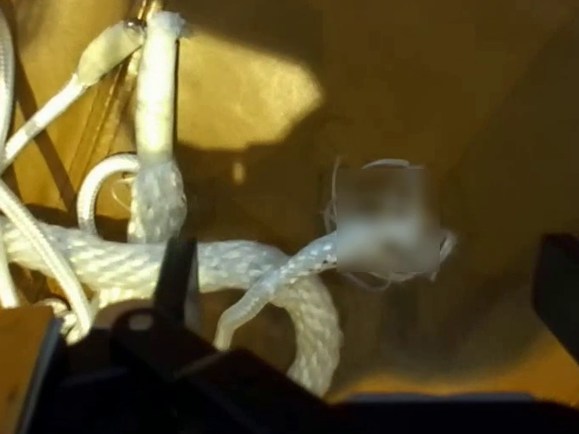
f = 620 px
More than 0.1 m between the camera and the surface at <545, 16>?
Yes.
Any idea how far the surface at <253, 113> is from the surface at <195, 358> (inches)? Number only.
5.8
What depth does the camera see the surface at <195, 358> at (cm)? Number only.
10.0
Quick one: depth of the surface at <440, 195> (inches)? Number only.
9.4
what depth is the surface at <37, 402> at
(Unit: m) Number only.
0.093
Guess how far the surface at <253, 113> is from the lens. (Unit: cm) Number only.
23.3
